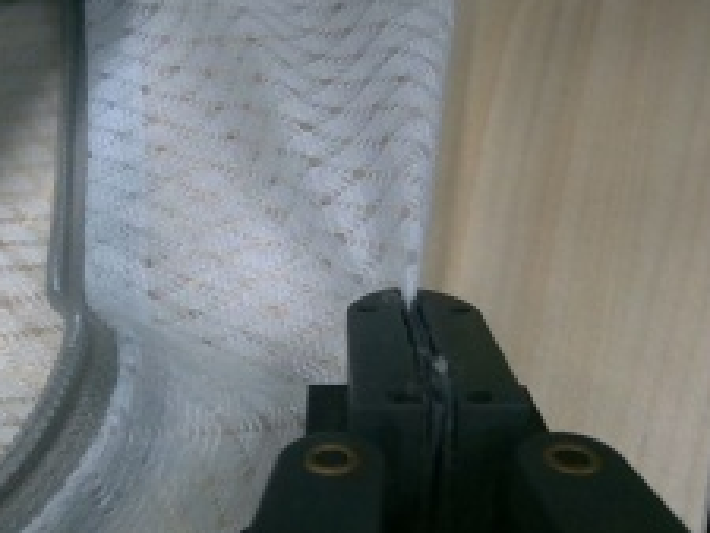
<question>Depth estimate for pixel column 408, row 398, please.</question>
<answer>7.5 centimetres</answer>
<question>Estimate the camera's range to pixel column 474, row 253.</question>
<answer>12.7 centimetres</answer>
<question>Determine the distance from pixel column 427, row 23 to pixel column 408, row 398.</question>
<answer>9.2 centimetres</answer>
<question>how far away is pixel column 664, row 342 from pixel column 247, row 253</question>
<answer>7.7 centimetres</answer>
